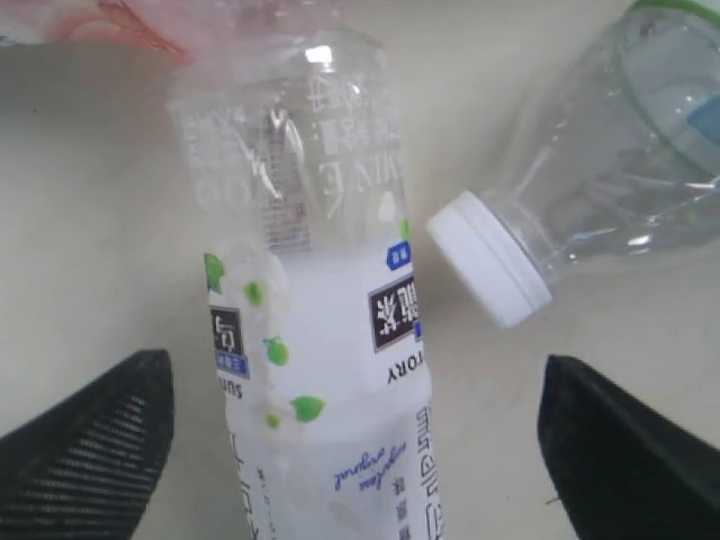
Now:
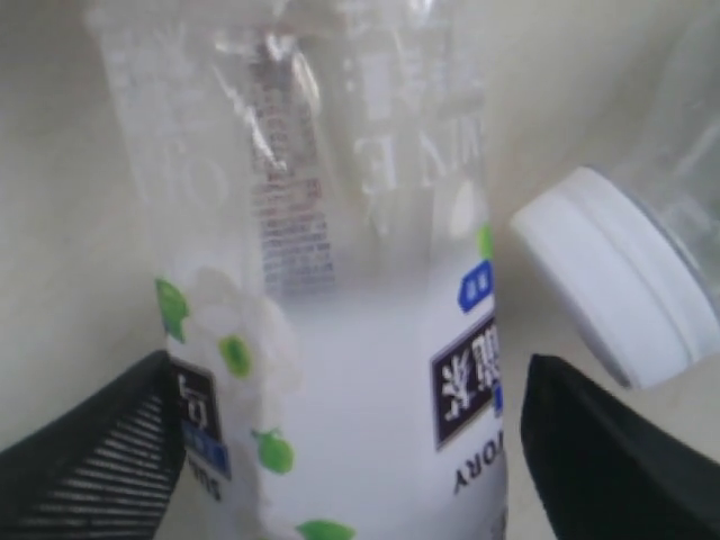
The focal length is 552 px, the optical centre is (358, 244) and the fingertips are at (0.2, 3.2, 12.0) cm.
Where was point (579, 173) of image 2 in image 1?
[463, 195]
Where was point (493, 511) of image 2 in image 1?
[416, 402]
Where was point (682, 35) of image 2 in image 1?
[525, 103]
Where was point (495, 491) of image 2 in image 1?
[417, 388]
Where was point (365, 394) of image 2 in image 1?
[330, 313]
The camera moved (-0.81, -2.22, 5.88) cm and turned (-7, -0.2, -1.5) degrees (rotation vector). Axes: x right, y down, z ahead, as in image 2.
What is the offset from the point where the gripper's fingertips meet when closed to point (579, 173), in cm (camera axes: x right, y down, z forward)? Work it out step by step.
Same point in image 1: (463, 195)
Lens distortion: small
Corrected for the turn = (463, 195) rotated by (7, 0.2, 1.5) degrees = (469, 129)
Shift in x = 469 - 579 = -110 px
Pixels from centre = 469 - 358 = 111 px
Depth = (focal length · move right - pixels from centre · move ahead) / shift = (552 · (-0.81) - 111 · 5.88) / (-110) = (-447.12 - 652.68) / (-110) = -1099.8 / (-110) = 10.0 cm
Right of the camera = (x - centre x) · depth / focal length = (579 - 358) · 10.0 / 552 = 4.0 cm
Down from the camera = (y - centre y) · depth / focal length = (173 - 244) · 10.0 / 552 = -1.3 cm
From the fingertips = (right, down, depth) - fingertips = (4.0, -1.3, 10.0) - (0.2, 3.2, 12.0) = (3.8, -4.5, -2.0) cm
Would closing now pinch that exact spot? no
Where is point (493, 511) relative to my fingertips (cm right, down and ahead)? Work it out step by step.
Same point in image 1: (416, 402)
Lens distortion: small
Corrected for the turn = (416, 402) rotated by (7, 0.2, 1.5) degrees = (413, 333)
Shift in y = 333 - 511 = -178 px
Pixels from centre = 333 - 244 = 89 px
Depth = (focal length · move down - pixels from centre · move ahead) / shift = (552 · (-2.22) - 89 · 5.88) / (-178) = (-1225.44 - 523.32) / (-178) = -1748.76 / (-178) = 9.8 cm
Right of the camera = (x - centre x) · depth / focal length = (493 - 358) · 9.8 / 552 = 2.4 cm
Down from the camera = (y - centre y) · depth / focal length = (511 - 244) · 9.8 / 552 = 4.7 cm
From the fingertips = (right, down, depth) - fingertips = (2.4, 4.7, 9.8) - (0.2, 3.2, 12.0) = (2.2, 1.5, -2.2) cm
Would closing now pinch that exact spot? maybe
